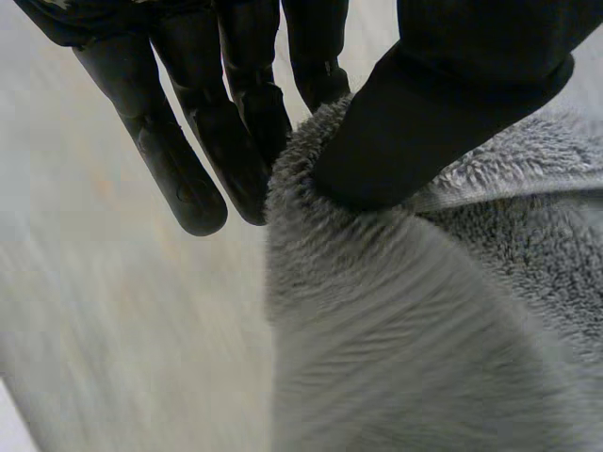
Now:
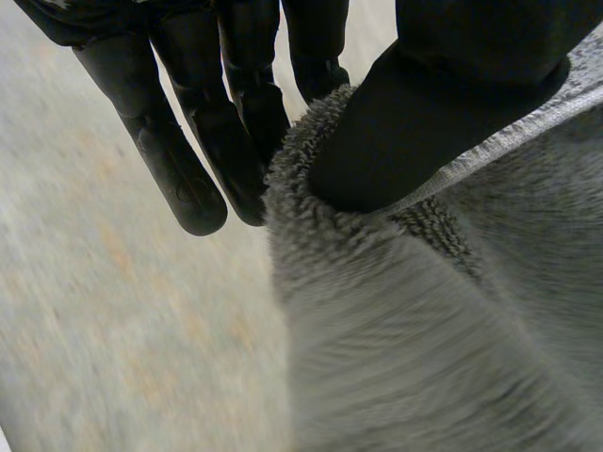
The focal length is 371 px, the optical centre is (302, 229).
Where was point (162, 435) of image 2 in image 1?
[148, 376]
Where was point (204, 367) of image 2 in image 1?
[192, 315]
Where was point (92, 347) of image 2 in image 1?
[82, 289]
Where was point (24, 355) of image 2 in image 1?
[13, 292]
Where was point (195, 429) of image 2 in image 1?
[180, 373]
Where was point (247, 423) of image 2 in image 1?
[231, 369]
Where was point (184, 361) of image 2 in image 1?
[172, 307]
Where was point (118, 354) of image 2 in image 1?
[107, 297]
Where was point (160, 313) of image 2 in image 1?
[150, 259]
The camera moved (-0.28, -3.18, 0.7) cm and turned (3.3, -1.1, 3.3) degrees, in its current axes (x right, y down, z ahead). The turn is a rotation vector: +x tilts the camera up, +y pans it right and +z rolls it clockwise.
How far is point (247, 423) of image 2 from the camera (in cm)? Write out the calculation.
Match in image 1: (231, 369)
Lens distortion: small
Without the rotation = (231, 369) rotated by (-3.3, 1.1, -3.3) degrees = (246, 397)
Parallax in y = 397 − 423 = -26 px
Pixels from centre = 397 − 229 = 168 px
Depth = (focal length × move down − pixels from centre × move ahead) / parallax = (371 × (-3.18) − 168 × 0.7) / (-26) = (-1179.78 − 117.6) / (-26) = -1297.38 / (-26) = 49.9 cm
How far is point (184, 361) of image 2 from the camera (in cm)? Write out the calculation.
Match in image 1: (172, 307)
Lens distortion: small
Without the rotation = (172, 307) rotated by (-3.3, 1.1, -3.3) degrees = (183, 336)
Parallax in y = 336 − 361 = -25 px
Pixels from centre = 336 − 229 = 107 px
Depth = (focal length × move down − pixels from centre × move ahead) / parallax = (371 × (-3.18) − 107 × 0.7) / (-25) = (-1179.78 − 74.9) / (-25) = -1254.68 / (-25) = 50.2 cm
